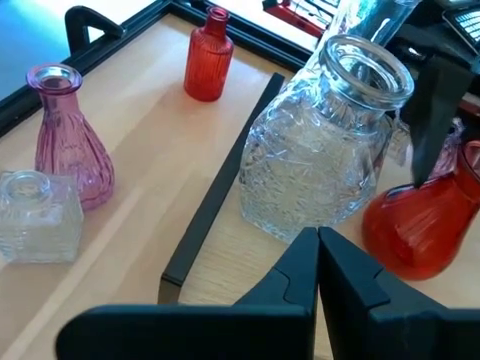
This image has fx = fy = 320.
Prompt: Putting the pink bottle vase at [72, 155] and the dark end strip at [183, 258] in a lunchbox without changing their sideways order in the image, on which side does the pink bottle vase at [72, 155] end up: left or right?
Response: left

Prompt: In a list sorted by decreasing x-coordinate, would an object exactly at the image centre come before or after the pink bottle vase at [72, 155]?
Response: before

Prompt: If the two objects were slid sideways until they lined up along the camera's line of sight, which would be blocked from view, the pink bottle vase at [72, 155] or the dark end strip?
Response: the pink bottle vase

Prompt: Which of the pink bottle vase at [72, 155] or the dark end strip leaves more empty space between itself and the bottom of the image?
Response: the pink bottle vase

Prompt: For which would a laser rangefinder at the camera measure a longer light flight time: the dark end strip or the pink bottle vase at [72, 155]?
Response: the pink bottle vase

